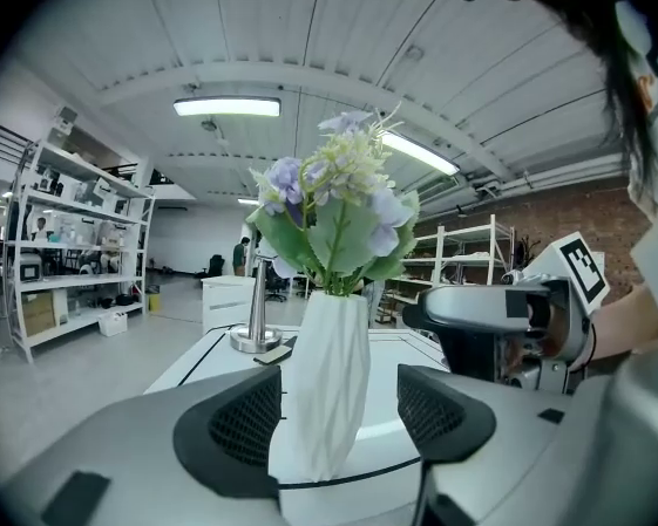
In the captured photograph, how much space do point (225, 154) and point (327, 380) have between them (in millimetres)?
3897

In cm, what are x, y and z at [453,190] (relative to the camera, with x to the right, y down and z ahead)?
(203.1, -124.7, 247.3)

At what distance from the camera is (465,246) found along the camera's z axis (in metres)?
2.700

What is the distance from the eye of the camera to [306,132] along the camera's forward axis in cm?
222.2

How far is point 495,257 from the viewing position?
1881 mm

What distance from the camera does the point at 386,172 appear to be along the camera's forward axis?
293.4 centimetres

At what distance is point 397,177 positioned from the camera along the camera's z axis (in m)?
3.011

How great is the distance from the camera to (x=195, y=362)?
0.976 feet

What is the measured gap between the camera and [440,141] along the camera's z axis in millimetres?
1838

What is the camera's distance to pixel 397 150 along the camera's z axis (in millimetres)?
2280

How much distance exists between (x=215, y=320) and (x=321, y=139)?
8.635 ft

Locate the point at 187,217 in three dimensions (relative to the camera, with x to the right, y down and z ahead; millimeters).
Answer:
(-4236, -1434, 4517)

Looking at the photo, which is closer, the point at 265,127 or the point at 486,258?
the point at 486,258

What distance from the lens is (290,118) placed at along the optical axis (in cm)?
196.3

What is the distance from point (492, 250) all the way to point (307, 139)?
291.3 centimetres

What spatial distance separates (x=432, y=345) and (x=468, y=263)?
8.354ft

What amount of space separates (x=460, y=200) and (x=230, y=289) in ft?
11.736

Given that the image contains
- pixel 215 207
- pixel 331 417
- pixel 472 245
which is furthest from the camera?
pixel 215 207

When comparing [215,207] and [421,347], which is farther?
[215,207]

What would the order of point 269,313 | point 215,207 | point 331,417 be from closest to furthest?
point 331,417 < point 269,313 < point 215,207

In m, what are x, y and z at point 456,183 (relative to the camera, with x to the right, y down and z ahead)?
(1.918, -1.257, 2.234)

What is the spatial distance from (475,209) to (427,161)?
1.570m

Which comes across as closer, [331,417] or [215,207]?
[331,417]
